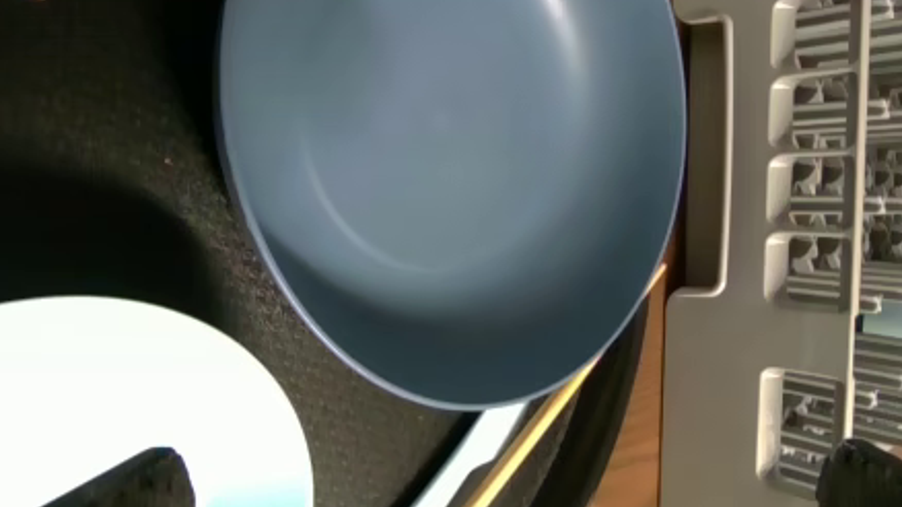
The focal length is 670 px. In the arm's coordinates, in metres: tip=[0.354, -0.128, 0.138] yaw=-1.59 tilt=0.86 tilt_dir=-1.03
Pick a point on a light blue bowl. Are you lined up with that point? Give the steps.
Light blue bowl: at (50, 437)
Where the gripper would land if it went straight down: (225, 363)
Offset right in the image ≈ -0.030 m
Offset up in the image ≈ -0.023 m
Image right, in the arm's axes = (cos(yaw), sin(yaw)) = (cos(-1.59), sin(-1.59)) = (-0.019, -1.000)
Image up, in the arm's axes = (-sin(yaw), cos(yaw)) = (1.000, -0.019)
Move = offset right * image right + offset up * image up = -0.030 * (-0.019, -1.000) + (-0.023) * (1.000, -0.019) = (-0.022, 0.030) m
New position = tip + move = (0.354, -0.128) + (-0.022, 0.030) = (0.332, -0.098) m
Distance to move = sqrt((-0.022)^2 + 0.030^2) = 0.037 m
Lined up (within 0.02 m)? 0.037 >= 0.02, so no
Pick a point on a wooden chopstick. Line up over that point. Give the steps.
Wooden chopstick: at (489, 493)
Where the gripper would land if it went straight down: (225, 363)
Offset right in the image ≈ 0.121 m
Offset up in the image ≈ -0.078 m
Image right, in the arm's axes = (cos(yaw), sin(yaw)) = (cos(-1.59), sin(-1.59)) = (-0.019, -1.000)
Image up, in the arm's axes = (-sin(yaw), cos(yaw)) = (1.000, -0.019)
Move = offset right * image right + offset up * image up = 0.121 * (-0.019, -1.000) + (-0.078) * (1.000, -0.019) = (-0.080, -0.120) m
New position = tip + move = (0.354, -0.128) + (-0.080, -0.120) = (0.274, -0.248) m
Distance to move = sqrt((-0.080)^2 + (-0.120)^2) = 0.144 m
Lined up already (within 0.02 m)? 0.144 >= 0.02, so no
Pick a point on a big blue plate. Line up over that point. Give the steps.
Big blue plate: at (452, 116)
Where the gripper would land if it went straight down: (225, 363)
Offset right in the image ≈ 0.106 m
Offset up in the image ≈ 0.075 m
Image right, in the arm's axes = (cos(yaw), sin(yaw)) = (cos(-1.59), sin(-1.59)) = (-0.019, -1.000)
Image up, in the arm's axes = (-sin(yaw), cos(yaw)) = (1.000, -0.019)
Move = offset right * image right + offset up * image up = 0.106 * (-0.019, -1.000) + 0.075 * (1.000, -0.019) = (0.073, -0.107) m
New position = tip + move = (0.354, -0.128) + (0.073, -0.107) = (0.427, -0.235) m
Distance to move = sqrt(0.073^2 + (-0.107)^2) = 0.130 m
Lined up already (within 0.02 m)? 0.130 >= 0.02, so no
